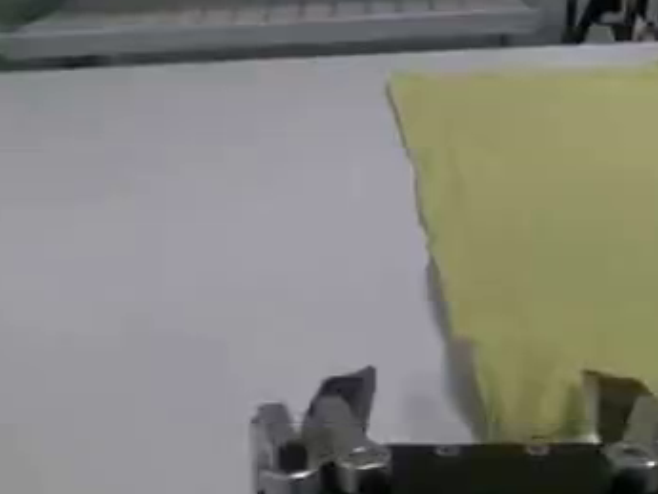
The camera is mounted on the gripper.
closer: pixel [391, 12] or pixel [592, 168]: Pixel [592, 168].
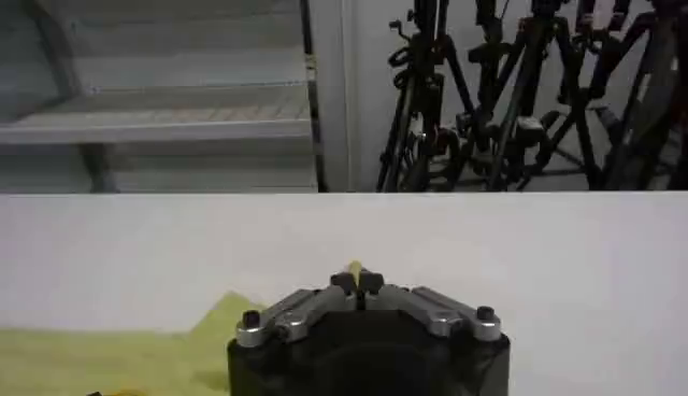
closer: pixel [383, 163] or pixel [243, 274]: Pixel [243, 274].
